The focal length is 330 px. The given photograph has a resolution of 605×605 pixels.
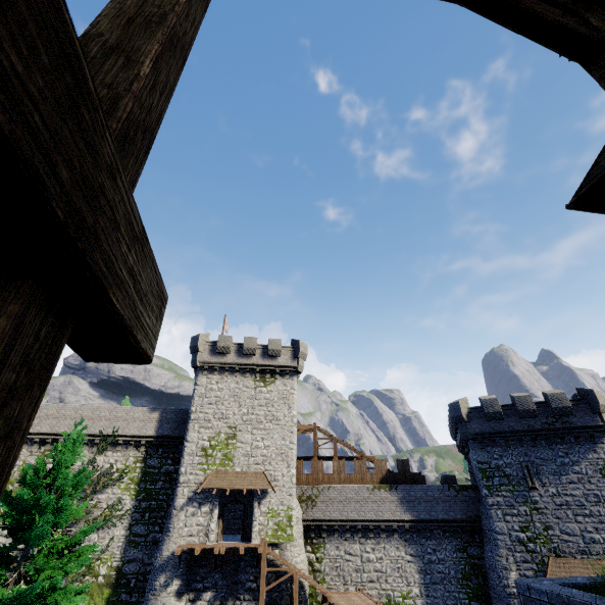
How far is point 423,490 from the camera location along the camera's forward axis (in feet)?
95.3

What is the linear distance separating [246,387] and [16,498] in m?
21.2

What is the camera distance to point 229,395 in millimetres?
31137

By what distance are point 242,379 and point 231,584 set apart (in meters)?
15.4

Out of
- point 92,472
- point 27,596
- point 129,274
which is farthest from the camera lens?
point 92,472

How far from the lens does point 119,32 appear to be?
5.05 feet

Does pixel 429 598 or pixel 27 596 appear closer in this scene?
pixel 27 596

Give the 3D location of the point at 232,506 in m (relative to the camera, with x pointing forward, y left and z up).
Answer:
(33.39, 7.18, -20.71)

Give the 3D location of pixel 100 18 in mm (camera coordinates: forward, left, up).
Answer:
(1574, 989, 1385)

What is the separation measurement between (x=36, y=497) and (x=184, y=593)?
59.3ft

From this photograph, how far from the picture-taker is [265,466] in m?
28.5

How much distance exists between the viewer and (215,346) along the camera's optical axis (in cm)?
3288

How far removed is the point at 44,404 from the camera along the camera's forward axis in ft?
99.9

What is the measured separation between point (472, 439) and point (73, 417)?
36109 millimetres

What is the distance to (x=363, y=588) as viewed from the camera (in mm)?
26484

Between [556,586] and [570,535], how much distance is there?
86.4 ft

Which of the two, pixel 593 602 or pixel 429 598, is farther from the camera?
pixel 429 598

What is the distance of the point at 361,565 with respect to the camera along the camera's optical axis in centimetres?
2722

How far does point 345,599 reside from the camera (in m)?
23.4

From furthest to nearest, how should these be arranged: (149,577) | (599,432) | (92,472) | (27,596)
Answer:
(599,432), (149,577), (92,472), (27,596)

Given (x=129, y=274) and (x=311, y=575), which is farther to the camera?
(x=311, y=575)

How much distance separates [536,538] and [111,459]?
35.1 metres

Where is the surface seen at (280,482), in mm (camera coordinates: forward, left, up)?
(28145, 1949, -15375)
